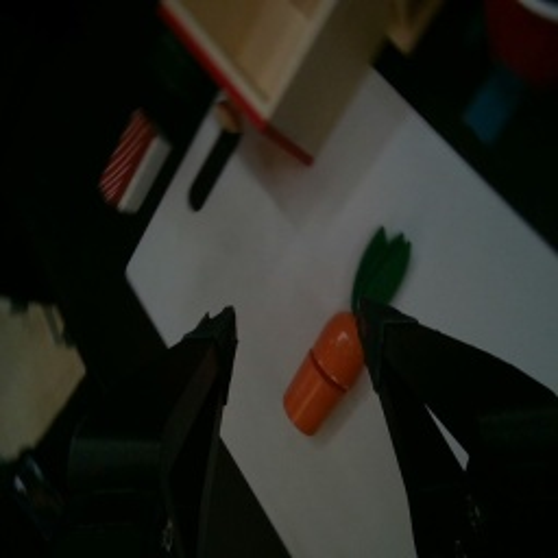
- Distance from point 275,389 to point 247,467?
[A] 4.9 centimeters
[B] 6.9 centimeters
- [B]
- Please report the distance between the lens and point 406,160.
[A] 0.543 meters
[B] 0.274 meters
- [B]
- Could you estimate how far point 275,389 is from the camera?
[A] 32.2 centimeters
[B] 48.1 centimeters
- [A]
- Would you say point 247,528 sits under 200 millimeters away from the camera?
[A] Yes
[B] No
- [B]
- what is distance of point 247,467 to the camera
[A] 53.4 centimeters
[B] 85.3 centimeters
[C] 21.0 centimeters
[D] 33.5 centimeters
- [D]
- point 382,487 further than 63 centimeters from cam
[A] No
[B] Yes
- [A]
